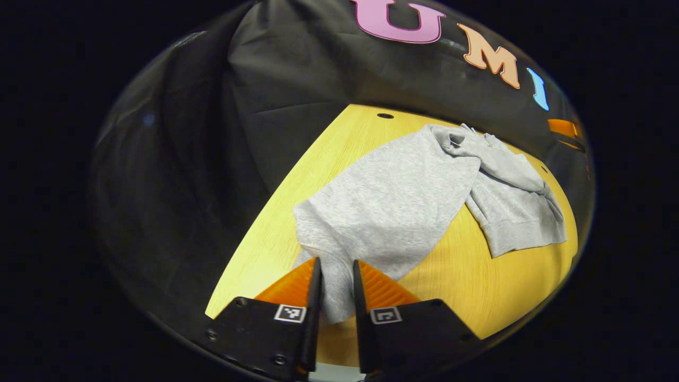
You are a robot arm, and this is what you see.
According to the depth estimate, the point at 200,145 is 355 millimeters from the camera.
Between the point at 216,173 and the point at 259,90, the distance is 353 millimeters.
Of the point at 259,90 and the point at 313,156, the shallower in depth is the point at 313,156.
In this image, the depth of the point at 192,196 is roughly 375 millimeters.
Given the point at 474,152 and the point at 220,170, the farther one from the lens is the point at 220,170.
